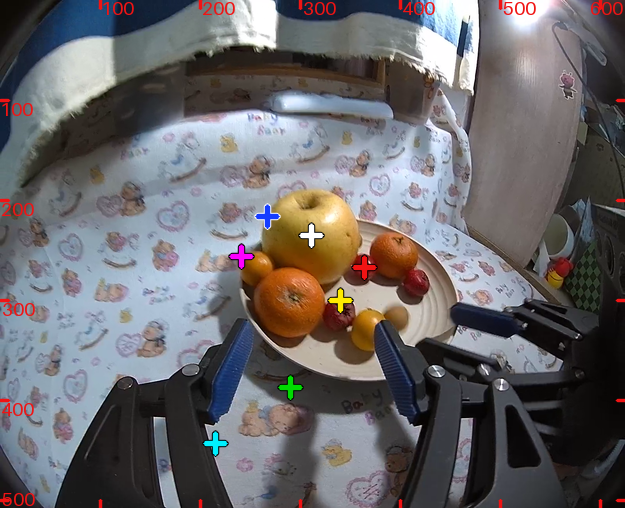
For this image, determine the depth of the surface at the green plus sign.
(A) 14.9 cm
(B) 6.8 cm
A
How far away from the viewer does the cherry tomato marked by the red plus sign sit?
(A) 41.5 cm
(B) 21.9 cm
B
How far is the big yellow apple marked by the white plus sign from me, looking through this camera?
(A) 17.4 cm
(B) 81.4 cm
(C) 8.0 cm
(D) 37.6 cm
A
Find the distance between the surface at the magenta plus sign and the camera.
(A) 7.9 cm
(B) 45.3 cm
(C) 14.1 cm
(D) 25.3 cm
D
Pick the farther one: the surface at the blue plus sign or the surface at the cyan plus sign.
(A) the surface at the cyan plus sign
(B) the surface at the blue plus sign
B
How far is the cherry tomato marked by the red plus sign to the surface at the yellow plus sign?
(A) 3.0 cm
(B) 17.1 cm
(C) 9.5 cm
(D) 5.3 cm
D
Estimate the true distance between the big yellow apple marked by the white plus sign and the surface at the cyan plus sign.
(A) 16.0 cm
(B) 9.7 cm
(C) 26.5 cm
A
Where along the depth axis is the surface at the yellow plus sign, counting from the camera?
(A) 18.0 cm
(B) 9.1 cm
A
